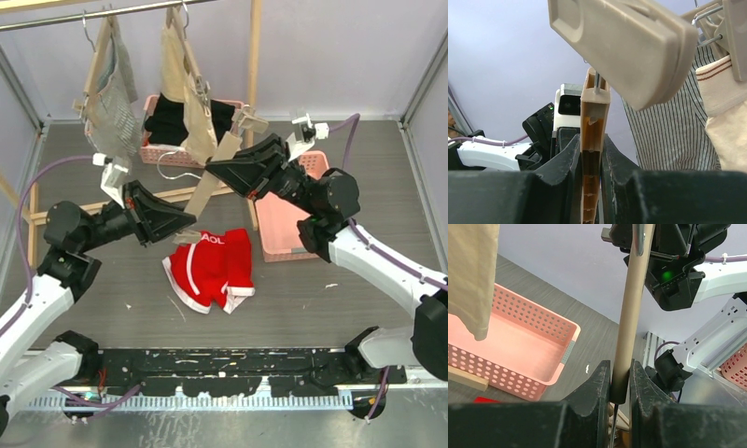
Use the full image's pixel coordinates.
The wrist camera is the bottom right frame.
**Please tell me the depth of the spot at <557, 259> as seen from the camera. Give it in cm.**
81.6 centimetres

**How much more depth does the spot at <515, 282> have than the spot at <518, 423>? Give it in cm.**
70.3 centimetres

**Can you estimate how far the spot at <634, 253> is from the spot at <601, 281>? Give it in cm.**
71.4 centimetres

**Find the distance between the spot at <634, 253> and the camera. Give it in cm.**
11.5 centimetres

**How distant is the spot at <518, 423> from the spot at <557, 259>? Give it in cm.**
84.2 centimetres

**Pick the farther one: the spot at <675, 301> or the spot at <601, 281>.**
The spot at <601, 281>

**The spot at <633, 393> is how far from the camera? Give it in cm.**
9.0 centimetres

